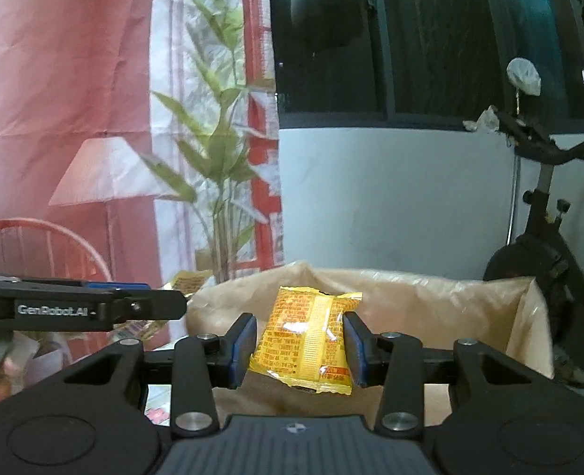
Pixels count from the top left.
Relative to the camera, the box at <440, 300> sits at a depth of 13 in.
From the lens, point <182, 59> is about 26 in away.
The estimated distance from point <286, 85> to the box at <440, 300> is 47 in.
